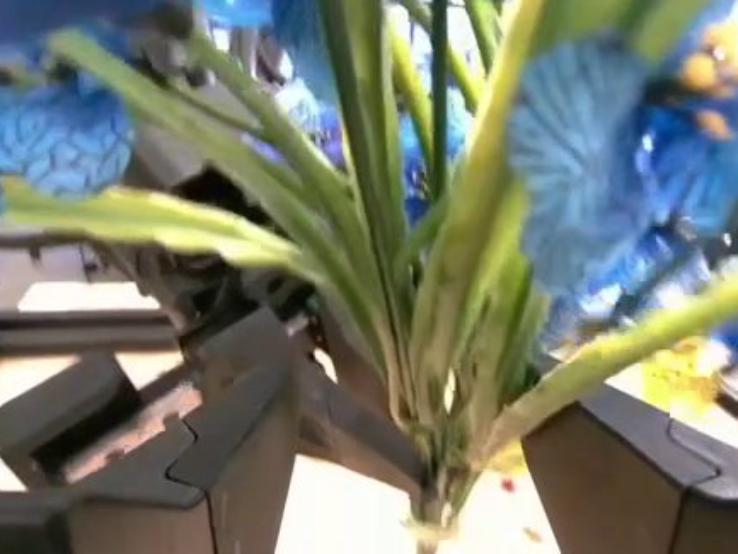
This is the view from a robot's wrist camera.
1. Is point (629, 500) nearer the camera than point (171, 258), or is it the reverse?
Point (629, 500).
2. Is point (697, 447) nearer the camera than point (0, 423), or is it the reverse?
Point (697, 447).
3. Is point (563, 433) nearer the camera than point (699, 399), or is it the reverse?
Point (563, 433).
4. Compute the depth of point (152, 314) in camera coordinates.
Roughly 616 mm.
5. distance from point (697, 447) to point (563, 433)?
Roughly 21 mm.
